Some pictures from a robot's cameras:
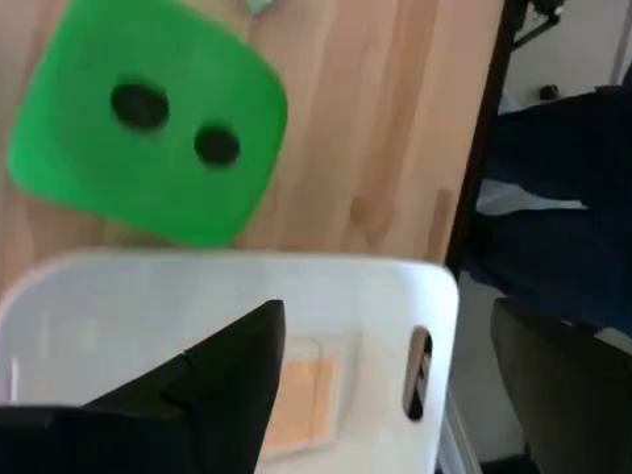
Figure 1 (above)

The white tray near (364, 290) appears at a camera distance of twenty-six centimetres.
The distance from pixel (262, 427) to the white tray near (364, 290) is eighteen centimetres.
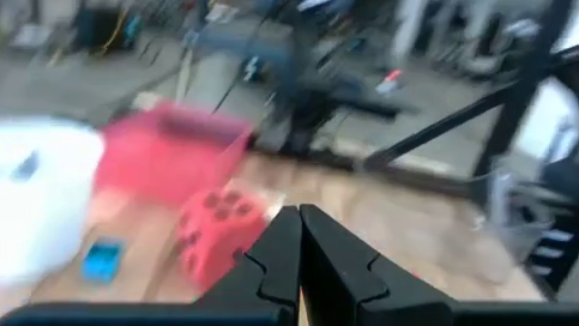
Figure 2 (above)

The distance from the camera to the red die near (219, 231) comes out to thirty-nine centimetres.
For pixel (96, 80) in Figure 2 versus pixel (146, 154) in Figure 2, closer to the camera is pixel (146, 154) in Figure 2.
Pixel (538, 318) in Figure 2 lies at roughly four centimetres from the camera.
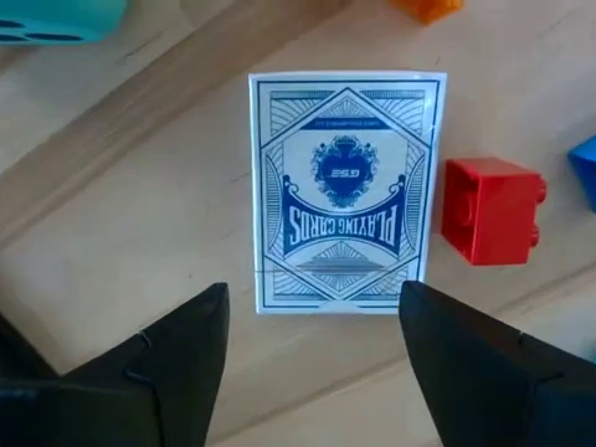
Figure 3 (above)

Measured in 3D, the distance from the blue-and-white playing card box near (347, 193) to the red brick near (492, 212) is five centimetres.
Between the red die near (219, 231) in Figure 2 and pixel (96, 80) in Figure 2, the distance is three hundred ninety centimetres.
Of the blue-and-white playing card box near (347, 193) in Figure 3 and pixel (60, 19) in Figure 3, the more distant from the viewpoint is the blue-and-white playing card box near (347, 193) in Figure 3.
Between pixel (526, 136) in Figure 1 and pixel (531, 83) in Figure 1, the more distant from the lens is pixel (531, 83) in Figure 1.
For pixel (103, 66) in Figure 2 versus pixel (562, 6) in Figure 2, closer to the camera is pixel (562, 6) in Figure 2.
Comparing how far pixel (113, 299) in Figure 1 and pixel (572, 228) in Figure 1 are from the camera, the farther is pixel (572, 228) in Figure 1.
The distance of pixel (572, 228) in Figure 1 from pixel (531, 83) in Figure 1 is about one hundred thirteen centimetres.
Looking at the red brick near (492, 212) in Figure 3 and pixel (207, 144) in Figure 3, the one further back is pixel (207, 144) in Figure 3.
